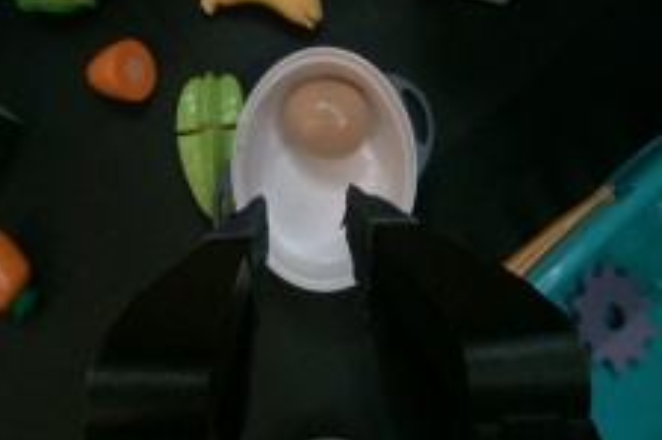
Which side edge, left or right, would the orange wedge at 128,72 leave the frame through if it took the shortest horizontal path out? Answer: left
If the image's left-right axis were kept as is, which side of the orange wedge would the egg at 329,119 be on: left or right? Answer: right
